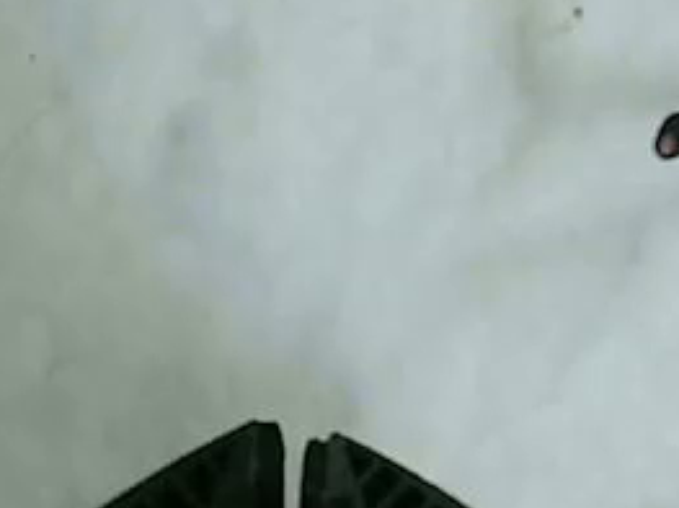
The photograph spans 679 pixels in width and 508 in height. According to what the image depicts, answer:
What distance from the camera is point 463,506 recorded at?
0.380 ft

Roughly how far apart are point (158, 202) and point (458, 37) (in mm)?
44

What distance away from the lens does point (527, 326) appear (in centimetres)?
14.3

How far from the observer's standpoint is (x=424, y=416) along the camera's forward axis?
141mm

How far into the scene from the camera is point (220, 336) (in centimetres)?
14.5

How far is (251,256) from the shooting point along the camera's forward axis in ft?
0.48

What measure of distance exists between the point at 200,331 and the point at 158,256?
0.01m

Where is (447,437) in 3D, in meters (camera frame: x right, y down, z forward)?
(0.013, 0.022, 0.141)

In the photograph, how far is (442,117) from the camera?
0.15 metres

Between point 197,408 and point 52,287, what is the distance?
2.4cm

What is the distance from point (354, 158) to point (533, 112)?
23mm

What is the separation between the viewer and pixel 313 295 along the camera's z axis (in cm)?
14.6

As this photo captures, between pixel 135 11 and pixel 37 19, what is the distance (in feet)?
0.04

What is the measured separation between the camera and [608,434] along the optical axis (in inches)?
5.50

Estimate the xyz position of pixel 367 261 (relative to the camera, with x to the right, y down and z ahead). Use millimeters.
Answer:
(4, 1, 146)

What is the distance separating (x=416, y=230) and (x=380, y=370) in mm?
18

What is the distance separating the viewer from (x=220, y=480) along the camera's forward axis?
119 mm

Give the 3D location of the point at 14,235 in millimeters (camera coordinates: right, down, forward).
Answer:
(-42, -2, 149)
